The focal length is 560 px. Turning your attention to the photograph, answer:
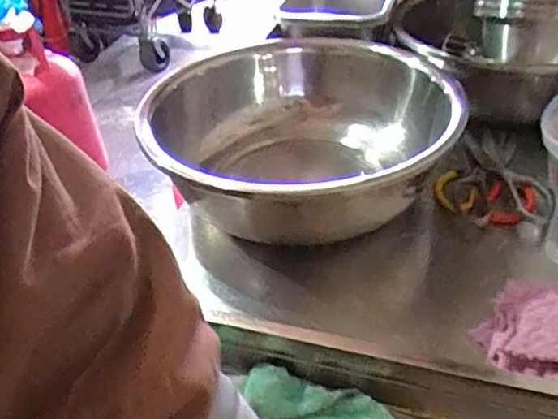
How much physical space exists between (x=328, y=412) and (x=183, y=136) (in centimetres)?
40.6

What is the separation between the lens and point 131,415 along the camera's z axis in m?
0.243

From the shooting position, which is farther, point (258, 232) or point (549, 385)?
point (258, 232)

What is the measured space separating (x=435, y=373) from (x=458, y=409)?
4.3 centimetres

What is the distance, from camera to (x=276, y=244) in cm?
66.6

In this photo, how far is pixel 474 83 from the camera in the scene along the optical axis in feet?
2.583

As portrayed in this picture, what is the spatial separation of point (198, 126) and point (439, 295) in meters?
0.389

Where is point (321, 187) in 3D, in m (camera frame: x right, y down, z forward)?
(0.043, -0.022, 0.560)

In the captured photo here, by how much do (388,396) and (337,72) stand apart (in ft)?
1.633

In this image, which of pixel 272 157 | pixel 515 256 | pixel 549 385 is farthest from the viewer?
pixel 272 157

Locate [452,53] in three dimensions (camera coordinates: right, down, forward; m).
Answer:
(0.246, -0.220, 0.793)

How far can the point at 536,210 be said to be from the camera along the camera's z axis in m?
0.652

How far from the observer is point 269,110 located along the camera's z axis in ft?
2.826

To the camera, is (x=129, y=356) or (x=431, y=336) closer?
(x=129, y=356)

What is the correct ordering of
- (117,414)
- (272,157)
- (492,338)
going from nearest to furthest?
(117,414) → (492,338) → (272,157)

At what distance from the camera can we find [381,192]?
0.708m

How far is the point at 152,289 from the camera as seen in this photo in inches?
10.48

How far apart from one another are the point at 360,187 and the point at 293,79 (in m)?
0.342

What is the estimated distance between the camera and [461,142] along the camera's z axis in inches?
30.22

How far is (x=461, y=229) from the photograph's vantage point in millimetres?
665

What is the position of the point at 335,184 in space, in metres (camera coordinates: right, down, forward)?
(0.056, -0.025, 0.556)

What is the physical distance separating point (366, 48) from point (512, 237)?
1.198 ft

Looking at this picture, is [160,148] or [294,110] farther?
[294,110]
